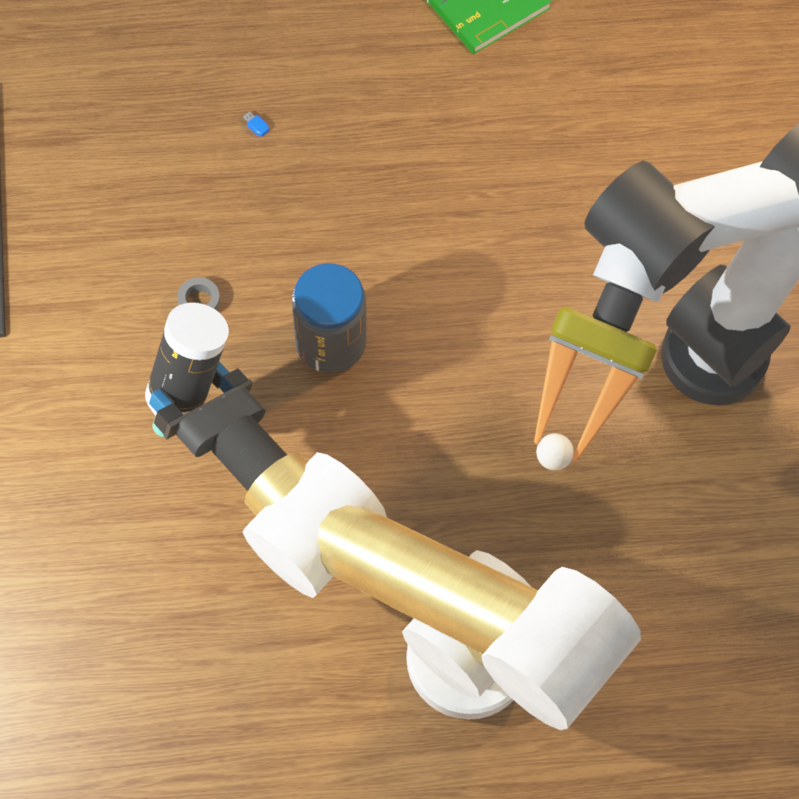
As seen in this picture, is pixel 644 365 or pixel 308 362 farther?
pixel 308 362

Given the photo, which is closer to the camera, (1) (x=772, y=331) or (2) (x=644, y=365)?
(2) (x=644, y=365)

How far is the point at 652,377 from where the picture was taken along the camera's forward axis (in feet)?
6.72

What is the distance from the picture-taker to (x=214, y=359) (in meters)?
1.81

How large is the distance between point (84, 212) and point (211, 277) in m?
0.19

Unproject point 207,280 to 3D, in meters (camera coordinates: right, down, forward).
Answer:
(-0.236, -0.147, 2.067)

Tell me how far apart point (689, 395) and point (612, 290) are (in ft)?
0.96

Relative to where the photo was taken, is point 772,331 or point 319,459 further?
point 772,331

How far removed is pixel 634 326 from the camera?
207.4 cm

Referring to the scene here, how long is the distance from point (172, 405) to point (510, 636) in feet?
1.57

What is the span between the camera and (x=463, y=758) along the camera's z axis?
73.13 inches

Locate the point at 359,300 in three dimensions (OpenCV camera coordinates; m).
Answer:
(-0.045, -0.113, 1.933)

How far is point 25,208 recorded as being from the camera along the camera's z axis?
2.12 m

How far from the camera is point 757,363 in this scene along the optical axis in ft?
6.51

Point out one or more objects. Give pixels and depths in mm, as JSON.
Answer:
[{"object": "plug", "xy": [256, 124], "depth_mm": 2169}, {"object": "bottle", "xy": [188, 355], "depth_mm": 1792}]

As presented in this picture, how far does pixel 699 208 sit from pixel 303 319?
18.70 inches

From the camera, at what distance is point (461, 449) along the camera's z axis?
200.5 cm

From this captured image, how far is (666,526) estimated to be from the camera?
6.465 ft
